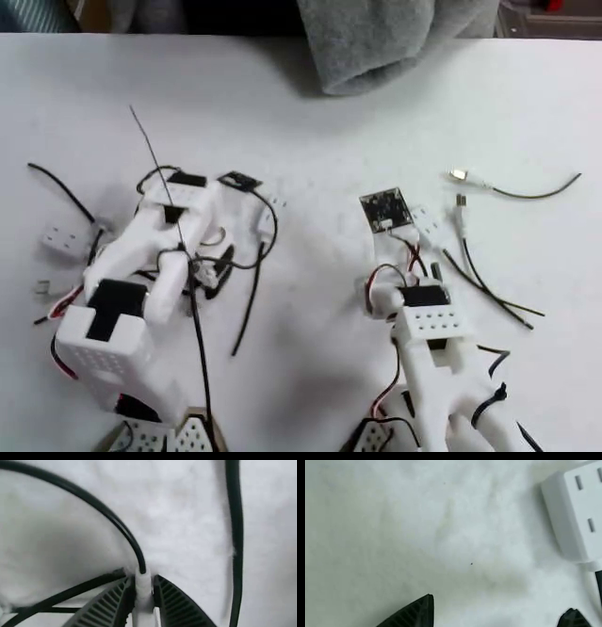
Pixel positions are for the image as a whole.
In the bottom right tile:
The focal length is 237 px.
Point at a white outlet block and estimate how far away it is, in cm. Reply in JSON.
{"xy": [585, 515], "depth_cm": 12.4}
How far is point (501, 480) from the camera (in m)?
0.140
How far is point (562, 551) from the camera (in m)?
0.136
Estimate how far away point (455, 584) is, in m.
0.141
